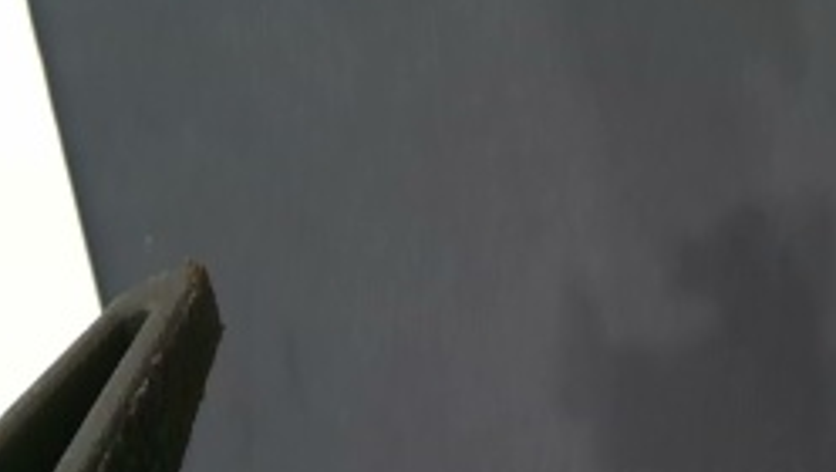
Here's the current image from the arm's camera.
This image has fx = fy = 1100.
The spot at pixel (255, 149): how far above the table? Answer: 0 mm
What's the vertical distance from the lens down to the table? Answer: 420 mm
